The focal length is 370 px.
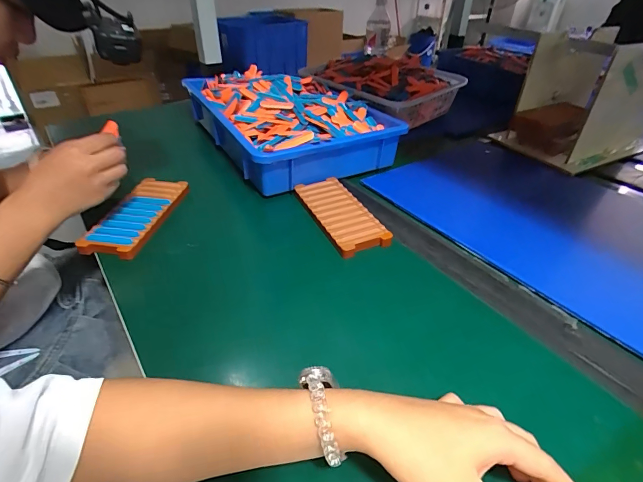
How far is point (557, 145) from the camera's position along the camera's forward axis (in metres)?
0.747

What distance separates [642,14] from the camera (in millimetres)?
1386

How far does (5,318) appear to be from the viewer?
1.621 feet

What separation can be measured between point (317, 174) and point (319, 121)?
0.135 meters

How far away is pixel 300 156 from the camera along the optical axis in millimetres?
565

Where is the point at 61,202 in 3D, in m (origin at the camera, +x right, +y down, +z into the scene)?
(-0.309, -0.046, 0.443)

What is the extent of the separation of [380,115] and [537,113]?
324mm

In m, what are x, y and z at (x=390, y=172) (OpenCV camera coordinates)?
(0.126, -0.125, 0.675)

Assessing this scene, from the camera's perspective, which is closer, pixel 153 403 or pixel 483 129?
pixel 153 403

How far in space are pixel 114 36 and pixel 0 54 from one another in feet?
0.371

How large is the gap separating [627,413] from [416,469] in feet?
0.762

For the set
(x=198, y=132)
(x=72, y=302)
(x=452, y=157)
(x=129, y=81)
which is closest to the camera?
(x=72, y=302)

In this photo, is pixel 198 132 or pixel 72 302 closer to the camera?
pixel 72 302

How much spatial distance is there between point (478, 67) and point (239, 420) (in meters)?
1.119

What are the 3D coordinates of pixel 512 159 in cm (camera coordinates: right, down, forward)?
(38.9, -16.8, 76.0)

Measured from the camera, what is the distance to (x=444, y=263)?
18.49 inches

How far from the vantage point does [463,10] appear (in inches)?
53.99

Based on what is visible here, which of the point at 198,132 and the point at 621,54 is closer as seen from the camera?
the point at 621,54

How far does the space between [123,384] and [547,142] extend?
32.71 inches

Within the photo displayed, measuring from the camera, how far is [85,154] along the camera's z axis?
444 millimetres

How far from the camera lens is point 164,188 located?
0.586 meters

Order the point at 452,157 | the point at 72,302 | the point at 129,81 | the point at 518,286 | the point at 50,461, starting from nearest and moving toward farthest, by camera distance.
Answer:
the point at 50,461 < the point at 518,286 < the point at 72,302 < the point at 452,157 < the point at 129,81

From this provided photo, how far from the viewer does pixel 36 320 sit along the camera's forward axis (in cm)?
51.7
